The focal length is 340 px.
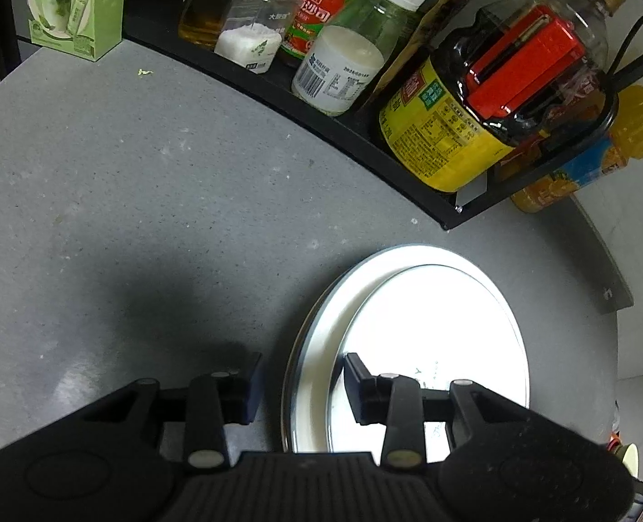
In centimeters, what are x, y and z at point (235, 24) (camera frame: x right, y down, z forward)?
(-5.8, -16.9, 19.0)

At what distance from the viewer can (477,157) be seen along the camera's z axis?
215mm

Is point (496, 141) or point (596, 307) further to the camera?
point (596, 307)

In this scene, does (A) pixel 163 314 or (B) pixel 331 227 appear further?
(B) pixel 331 227

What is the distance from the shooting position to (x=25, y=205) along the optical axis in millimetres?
143

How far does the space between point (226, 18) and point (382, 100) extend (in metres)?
0.147

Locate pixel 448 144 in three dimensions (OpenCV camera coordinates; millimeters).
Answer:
(89, -82, 215)

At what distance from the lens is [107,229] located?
0.164 meters

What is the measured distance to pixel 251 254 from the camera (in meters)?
0.199

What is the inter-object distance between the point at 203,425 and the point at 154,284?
120mm

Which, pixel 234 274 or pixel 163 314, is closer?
pixel 163 314

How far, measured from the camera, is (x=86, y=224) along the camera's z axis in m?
0.159

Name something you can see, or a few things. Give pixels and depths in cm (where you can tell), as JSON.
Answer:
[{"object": "plate", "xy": [436, 321], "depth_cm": 20.3}, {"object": "black wire rack", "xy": [354, 136]}, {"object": "green carton", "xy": [77, 18]}]

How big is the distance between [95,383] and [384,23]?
11.09 inches

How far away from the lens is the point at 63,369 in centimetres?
13.1

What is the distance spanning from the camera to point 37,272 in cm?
13.8

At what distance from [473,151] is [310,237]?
13.0 cm

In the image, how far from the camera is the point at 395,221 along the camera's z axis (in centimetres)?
26.1
